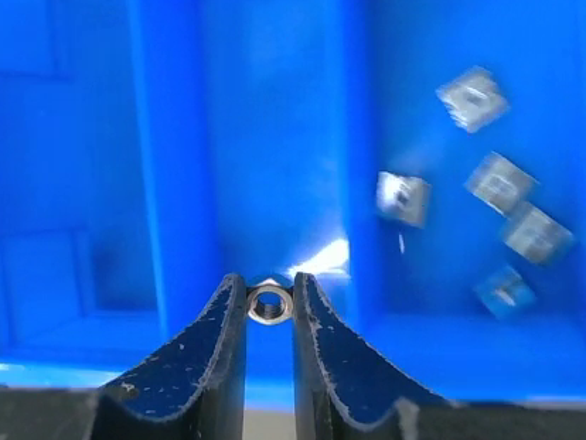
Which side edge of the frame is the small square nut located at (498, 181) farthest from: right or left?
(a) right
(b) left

(b)

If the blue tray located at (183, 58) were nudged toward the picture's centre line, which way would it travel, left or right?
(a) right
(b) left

(a)

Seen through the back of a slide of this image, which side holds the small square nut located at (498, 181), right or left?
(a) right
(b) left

(b)

